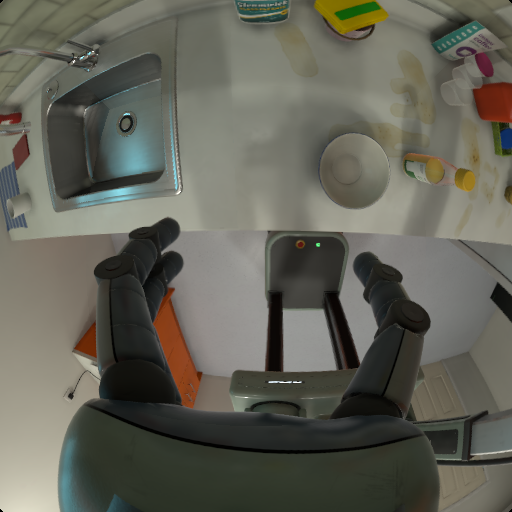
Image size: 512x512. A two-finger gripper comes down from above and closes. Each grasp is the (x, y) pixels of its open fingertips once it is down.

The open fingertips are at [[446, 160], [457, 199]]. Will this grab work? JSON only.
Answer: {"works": true}

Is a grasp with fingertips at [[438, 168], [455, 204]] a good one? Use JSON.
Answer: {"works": false, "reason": "slips"}

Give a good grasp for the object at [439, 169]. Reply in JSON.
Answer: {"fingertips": [[449, 159], [463, 194]]}

